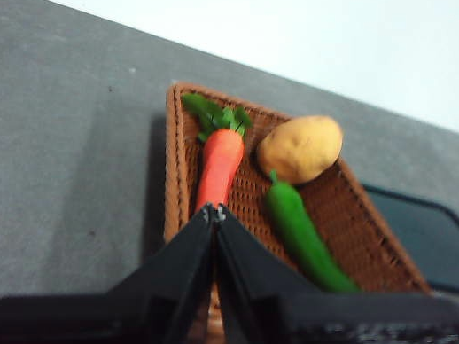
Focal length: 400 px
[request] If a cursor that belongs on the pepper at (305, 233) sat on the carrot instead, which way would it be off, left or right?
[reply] left
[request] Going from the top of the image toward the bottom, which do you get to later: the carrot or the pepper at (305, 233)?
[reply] the pepper
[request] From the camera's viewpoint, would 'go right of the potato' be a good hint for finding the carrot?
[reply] no
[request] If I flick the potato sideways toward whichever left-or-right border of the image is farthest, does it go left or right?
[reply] left
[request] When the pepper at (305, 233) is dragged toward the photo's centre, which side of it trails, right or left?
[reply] right
